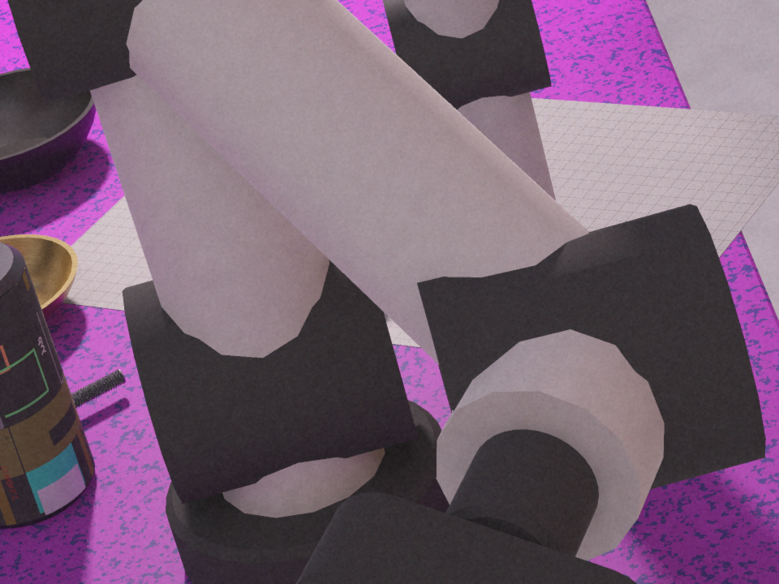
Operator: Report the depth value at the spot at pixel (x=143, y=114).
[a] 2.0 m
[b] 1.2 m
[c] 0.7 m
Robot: b
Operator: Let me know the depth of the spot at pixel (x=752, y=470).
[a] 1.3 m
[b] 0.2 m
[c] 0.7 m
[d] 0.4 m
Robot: a
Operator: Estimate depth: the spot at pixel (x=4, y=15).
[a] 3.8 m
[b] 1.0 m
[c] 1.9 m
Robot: c
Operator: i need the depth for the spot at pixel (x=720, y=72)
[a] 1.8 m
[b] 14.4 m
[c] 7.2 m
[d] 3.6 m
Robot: d
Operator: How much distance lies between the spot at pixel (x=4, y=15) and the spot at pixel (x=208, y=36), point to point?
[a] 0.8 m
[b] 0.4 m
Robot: a
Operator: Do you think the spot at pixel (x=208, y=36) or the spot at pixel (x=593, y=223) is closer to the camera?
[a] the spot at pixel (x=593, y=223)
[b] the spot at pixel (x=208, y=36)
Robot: b
